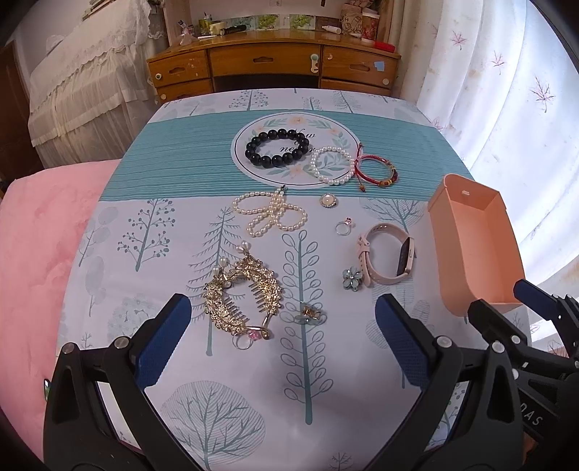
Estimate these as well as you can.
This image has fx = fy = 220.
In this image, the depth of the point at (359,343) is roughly 17 centimetres.
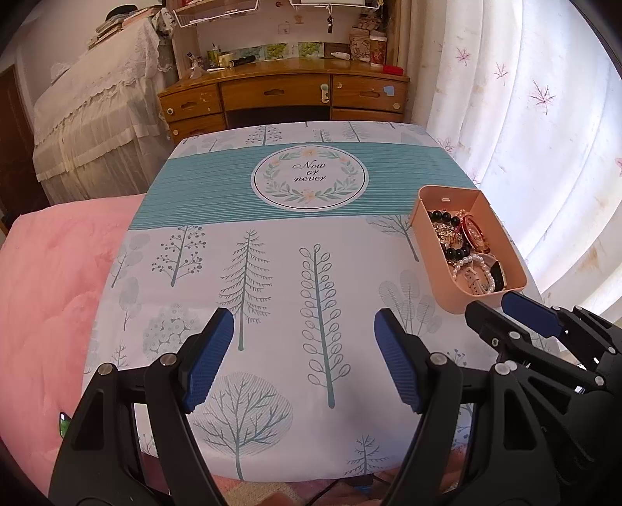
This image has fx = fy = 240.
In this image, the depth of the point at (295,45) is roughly 109 centimetres.
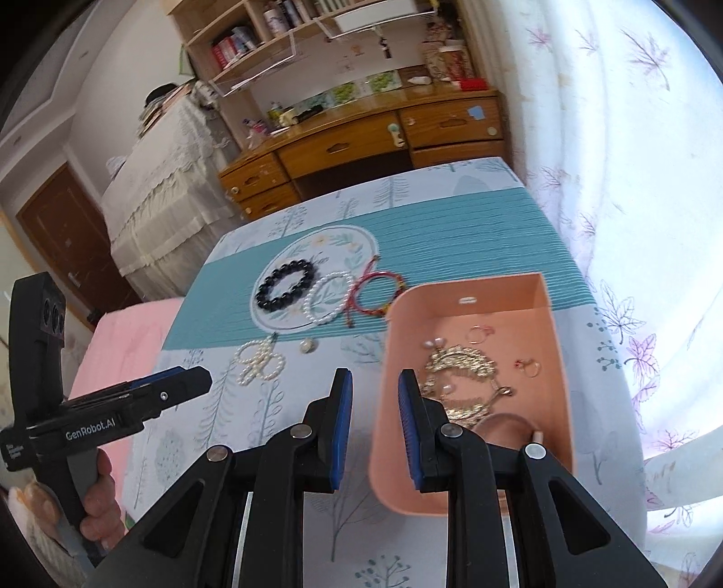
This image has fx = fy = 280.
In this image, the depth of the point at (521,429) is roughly 17 centimetres.
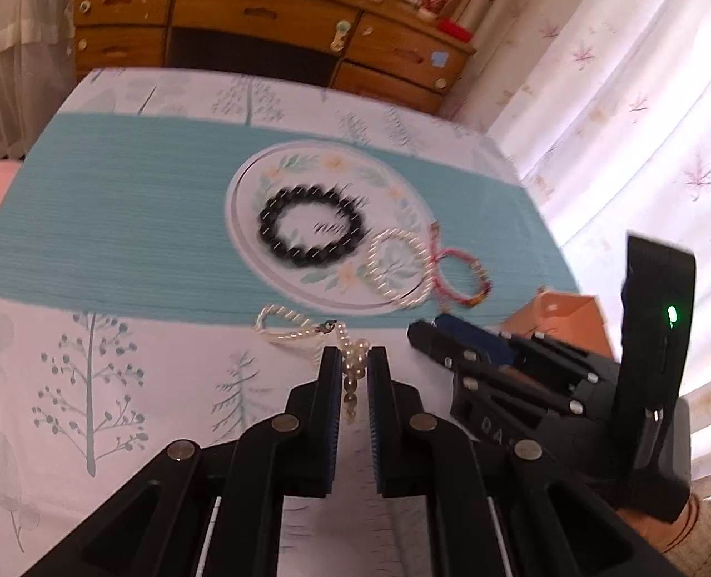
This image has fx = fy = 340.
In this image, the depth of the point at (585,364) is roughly 17 centimetres.
